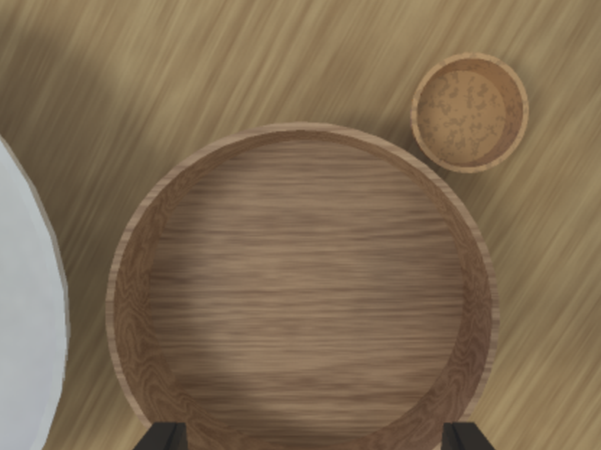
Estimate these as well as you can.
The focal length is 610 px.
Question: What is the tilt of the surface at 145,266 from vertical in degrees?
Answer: 3

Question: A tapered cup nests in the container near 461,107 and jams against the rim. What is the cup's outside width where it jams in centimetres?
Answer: 4

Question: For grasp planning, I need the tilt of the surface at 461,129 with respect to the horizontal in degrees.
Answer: 0

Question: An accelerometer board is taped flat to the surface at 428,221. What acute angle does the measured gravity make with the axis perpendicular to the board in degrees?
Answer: 0

